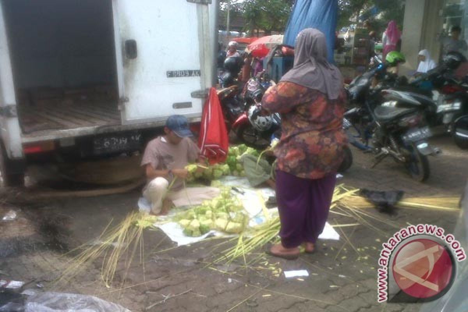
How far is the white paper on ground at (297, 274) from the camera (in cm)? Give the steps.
Edges: (284, 274), (308, 272)
Actual size ≈ 18.0 cm
Size in pixels = √((308 - 284)² + (274 - 272)²) = 24 px
Focal length ≈ 440 px
Depth = focal length × actual size / size in pixels = 440 × 18.0 / 24 = 330.0 cm
